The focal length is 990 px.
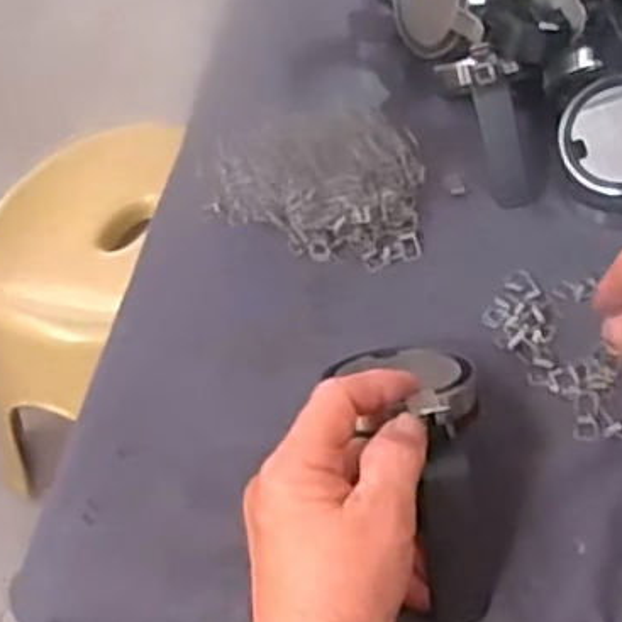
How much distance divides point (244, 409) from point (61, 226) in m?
0.481

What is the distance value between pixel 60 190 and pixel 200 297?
18.15 inches

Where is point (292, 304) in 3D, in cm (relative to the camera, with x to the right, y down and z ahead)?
(-0.9, -0.4, 52.8)

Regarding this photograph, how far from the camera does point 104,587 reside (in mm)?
431

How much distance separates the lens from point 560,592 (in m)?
0.400

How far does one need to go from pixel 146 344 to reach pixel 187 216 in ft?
0.297

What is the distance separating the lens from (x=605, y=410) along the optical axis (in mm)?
458

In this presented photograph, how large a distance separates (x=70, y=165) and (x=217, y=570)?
634mm

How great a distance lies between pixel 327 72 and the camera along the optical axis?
64.9cm

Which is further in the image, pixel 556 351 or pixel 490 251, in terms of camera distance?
pixel 490 251

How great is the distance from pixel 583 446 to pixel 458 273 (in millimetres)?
125

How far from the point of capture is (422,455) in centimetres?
38.5

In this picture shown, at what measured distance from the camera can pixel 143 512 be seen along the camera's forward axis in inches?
17.63

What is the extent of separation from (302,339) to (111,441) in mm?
105

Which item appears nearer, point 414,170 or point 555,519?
point 555,519

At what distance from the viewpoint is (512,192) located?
56.5cm

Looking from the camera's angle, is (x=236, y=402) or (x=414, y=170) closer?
(x=236, y=402)

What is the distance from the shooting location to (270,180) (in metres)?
0.547

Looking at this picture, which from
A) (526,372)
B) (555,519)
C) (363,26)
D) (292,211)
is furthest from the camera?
(363,26)

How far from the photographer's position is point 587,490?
43.1 cm

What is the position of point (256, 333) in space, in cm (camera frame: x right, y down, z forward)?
(-2.7, 1.1, 51.6)

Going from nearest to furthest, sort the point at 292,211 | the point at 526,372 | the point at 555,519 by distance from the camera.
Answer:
the point at 555,519, the point at 526,372, the point at 292,211

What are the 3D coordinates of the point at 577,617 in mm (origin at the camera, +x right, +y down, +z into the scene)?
(108, 124, 393)
